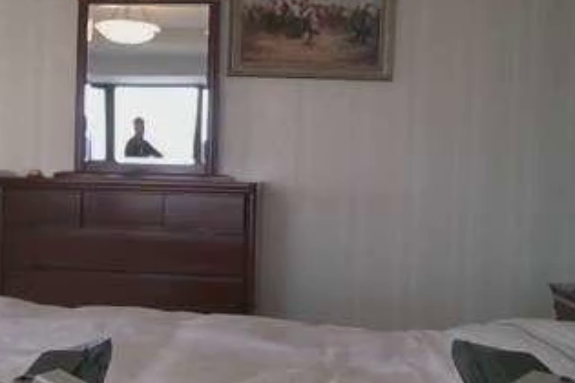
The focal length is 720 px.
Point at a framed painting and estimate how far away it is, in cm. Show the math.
Pixel: (313, 15)
Endpoints: (230, 14), (392, 17)
Apparent span = sqrt((392 - 230)^2 + (17 - 14)^2) = 162 px
Physical span: about 79.3 cm
Distance = focal length * physical span / apparent span = 720 * 79.3 / 162 = 352.4 cm
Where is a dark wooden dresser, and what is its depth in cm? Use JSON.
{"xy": [84, 239], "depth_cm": 313.0}
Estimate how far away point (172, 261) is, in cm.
310.3
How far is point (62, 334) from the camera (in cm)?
133.3
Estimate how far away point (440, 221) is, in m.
3.481
